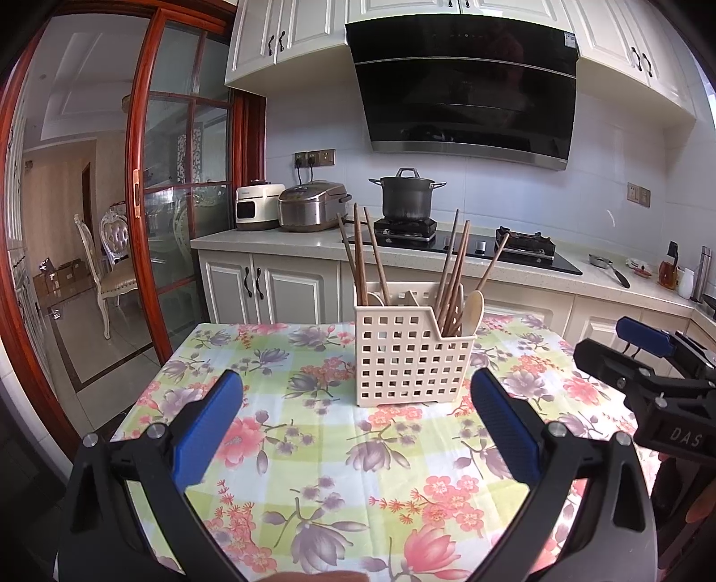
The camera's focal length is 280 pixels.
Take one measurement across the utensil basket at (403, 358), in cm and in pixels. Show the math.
Physical size ≈ 16.1 cm
Opposite edges: (413, 282), (416, 402)
Size in the image = √((416 − 413)² + (402 − 282)²) = 120 px
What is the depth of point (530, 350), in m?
0.458
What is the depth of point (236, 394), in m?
0.095
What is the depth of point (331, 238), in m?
0.988
